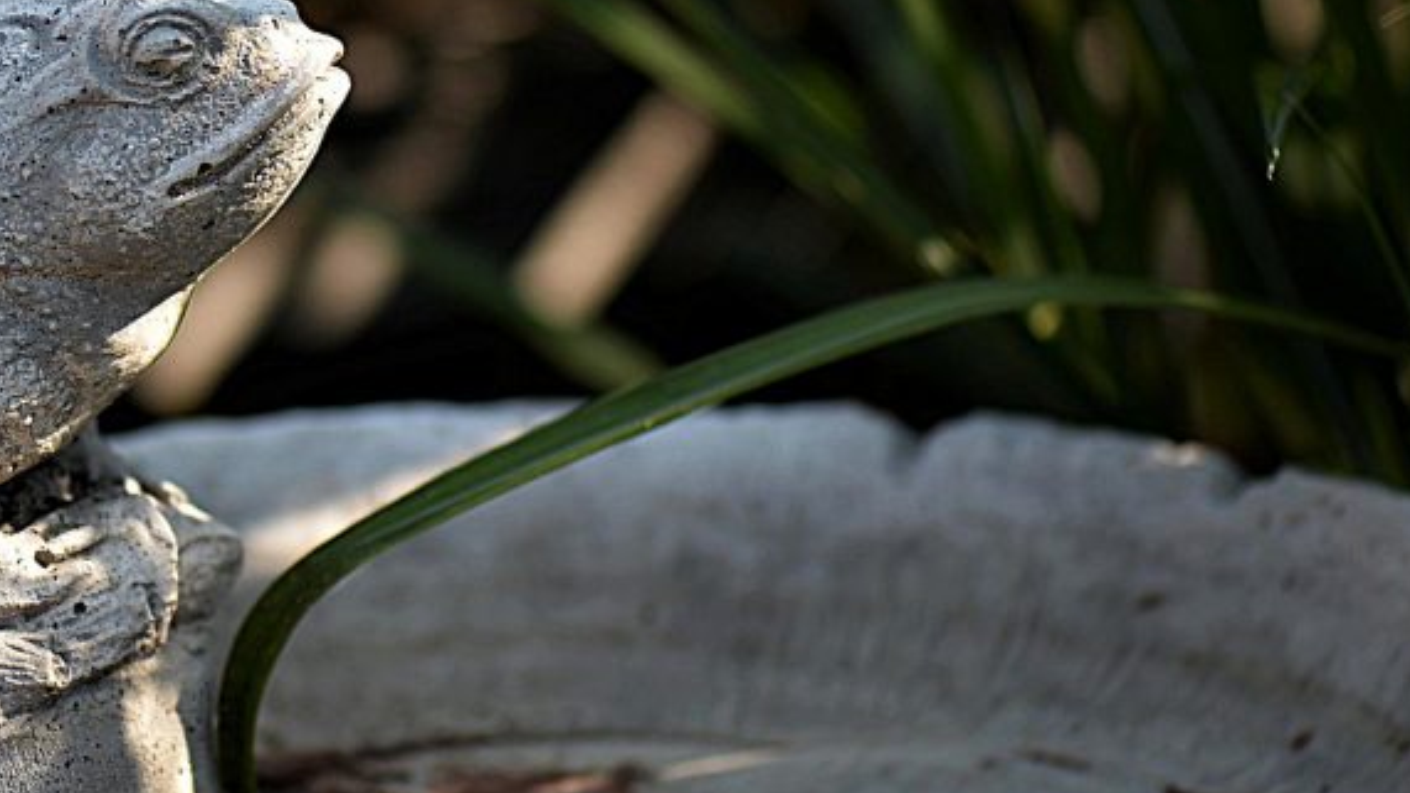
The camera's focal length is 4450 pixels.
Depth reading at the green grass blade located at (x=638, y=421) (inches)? 27.6
